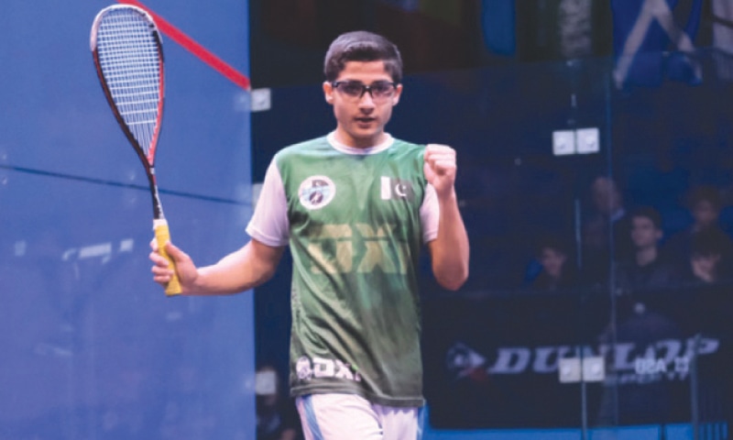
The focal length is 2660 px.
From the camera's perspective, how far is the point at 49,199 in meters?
8.20

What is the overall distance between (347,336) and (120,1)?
152 inches

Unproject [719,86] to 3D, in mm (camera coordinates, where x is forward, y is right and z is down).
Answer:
(9680, 1287, -486)

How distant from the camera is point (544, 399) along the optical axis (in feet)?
32.7

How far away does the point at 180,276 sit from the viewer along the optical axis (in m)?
5.37

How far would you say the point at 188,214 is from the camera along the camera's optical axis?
32.9ft

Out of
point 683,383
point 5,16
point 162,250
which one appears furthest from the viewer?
point 683,383

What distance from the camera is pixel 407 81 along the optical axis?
1055 cm

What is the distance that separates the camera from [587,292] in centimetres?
987

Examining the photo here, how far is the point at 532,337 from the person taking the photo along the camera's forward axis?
9.98 m

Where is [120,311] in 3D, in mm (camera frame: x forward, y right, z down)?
(9008, -834, 309)

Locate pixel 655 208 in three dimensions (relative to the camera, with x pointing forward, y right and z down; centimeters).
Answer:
(969, 105, -4)

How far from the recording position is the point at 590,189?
986 centimetres

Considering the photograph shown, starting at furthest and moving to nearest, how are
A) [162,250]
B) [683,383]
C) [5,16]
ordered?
1. [683,383]
2. [5,16]
3. [162,250]

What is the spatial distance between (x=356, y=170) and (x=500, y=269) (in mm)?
4684

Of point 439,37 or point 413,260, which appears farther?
point 439,37

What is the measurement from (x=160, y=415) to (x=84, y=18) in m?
1.66

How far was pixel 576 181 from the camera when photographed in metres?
9.91

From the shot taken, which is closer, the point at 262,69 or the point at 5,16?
the point at 5,16

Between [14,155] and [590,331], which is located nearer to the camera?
[14,155]

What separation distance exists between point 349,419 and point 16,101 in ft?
9.47

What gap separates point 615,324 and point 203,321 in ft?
5.28

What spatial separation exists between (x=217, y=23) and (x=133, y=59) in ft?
10.8
